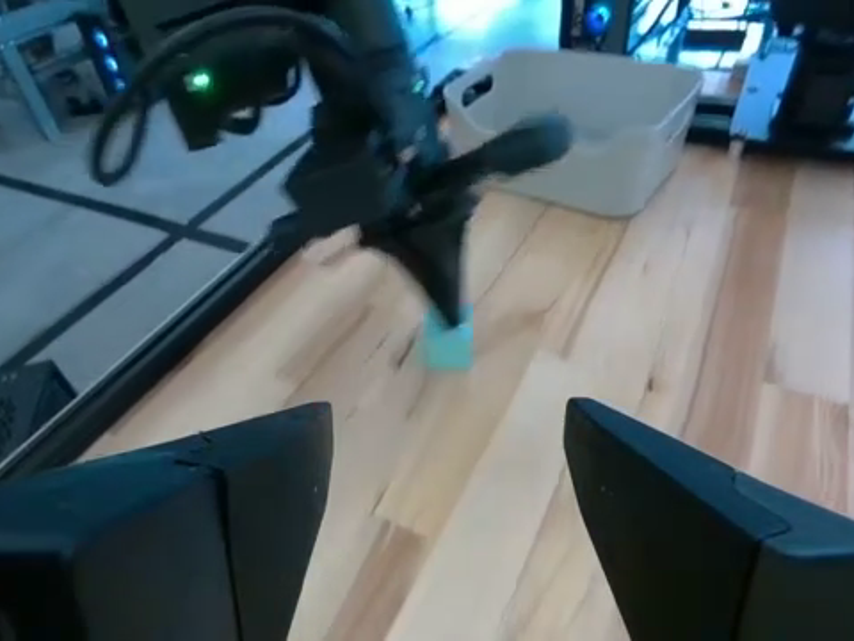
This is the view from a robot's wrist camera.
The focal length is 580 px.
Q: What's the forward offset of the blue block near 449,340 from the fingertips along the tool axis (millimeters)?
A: Around 255 mm to go.
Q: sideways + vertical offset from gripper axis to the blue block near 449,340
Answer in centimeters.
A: You'd move 2.5 cm to the right and 8.2 cm down.
